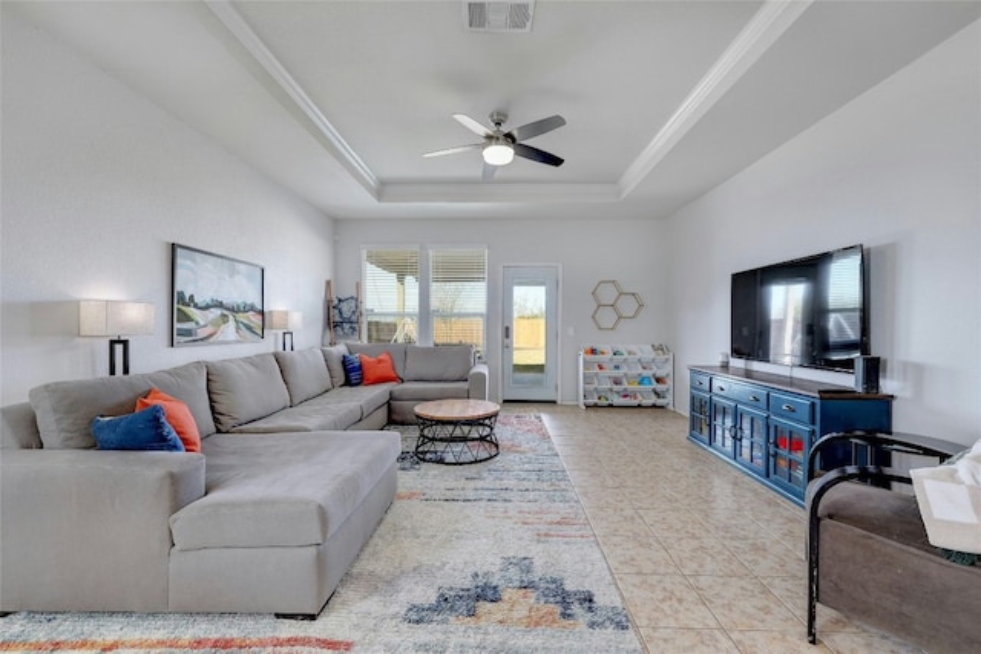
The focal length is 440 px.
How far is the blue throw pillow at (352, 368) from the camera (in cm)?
512.5
